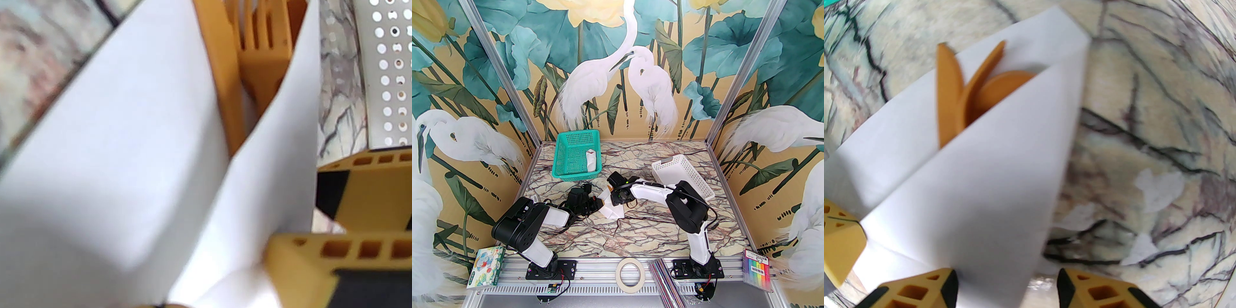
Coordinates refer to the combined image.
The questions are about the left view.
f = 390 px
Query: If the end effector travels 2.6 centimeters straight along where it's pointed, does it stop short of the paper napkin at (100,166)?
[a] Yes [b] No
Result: b
